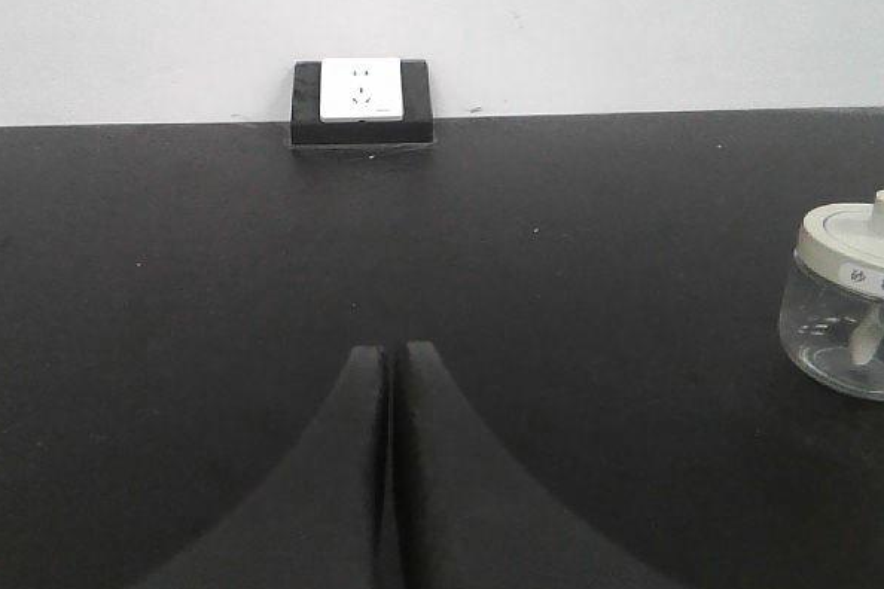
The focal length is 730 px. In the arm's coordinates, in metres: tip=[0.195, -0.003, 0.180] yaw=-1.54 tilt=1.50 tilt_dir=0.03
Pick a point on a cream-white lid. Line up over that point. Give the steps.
Cream-white lid: at (841, 246)
Spot straight below the gripper: (395, 511)
Offset right in the picture ≈ 0.216 m
Offset up in the picture ≈ 0.209 m
Picture right, in the arm's axes = (cos(yaw), sin(yaw)) = (cos(-1.54), sin(-1.54)) = (0.031, -1.000)
Picture up, in the arm's axes = (-sin(yaw), cos(yaw)) = (1.000, 0.031)
Move = offset right × picture right + offset up × picture up = 0.216 × (0.031, -1.000) + 0.209 × (1.000, 0.031) = (0.216, -0.210) m
Target = tip + move = (0.195, -0.003) + (0.216, -0.210) = (0.411, -0.213) m
Length of the move = √(0.216² + (-0.210)²) = 0.301 m
Lined up already (within 0.02 m)? 0.301 ≥ 0.02, so no
